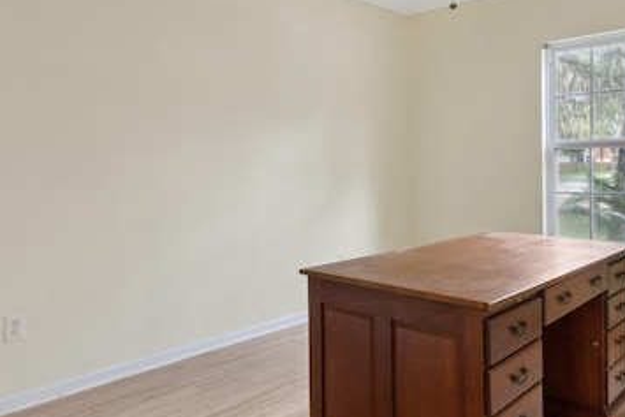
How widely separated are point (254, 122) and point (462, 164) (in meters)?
1.84

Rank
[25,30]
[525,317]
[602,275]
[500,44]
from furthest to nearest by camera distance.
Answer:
[500,44]
[25,30]
[602,275]
[525,317]

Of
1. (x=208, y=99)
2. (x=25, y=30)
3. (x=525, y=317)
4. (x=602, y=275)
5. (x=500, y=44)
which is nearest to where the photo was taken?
(x=525, y=317)

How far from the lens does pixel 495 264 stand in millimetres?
1782

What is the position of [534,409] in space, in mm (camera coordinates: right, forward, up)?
(691, 1553, -618)

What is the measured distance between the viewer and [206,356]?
3221mm

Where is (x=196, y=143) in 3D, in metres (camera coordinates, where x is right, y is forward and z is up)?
(-0.70, 3.17, 0.41)

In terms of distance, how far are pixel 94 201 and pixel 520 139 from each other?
297 centimetres

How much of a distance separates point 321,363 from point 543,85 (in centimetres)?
289

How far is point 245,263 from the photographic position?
3.46 metres

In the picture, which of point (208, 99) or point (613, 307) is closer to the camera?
point (613, 307)

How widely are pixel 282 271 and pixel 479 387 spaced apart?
7.90ft

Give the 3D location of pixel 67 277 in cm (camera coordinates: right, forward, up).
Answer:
(-123, 276, -34)

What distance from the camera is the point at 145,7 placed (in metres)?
2.89

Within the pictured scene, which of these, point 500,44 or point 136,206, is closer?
point 136,206

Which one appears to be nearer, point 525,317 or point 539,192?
point 525,317

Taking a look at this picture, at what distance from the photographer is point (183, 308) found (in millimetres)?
3187

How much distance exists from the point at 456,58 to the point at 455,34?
0.22 m

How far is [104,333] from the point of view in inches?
114

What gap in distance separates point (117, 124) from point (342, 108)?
1774 mm

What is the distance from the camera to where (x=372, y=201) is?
14.2 ft

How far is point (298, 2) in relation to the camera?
11.9 feet

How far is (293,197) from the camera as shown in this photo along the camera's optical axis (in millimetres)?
3718
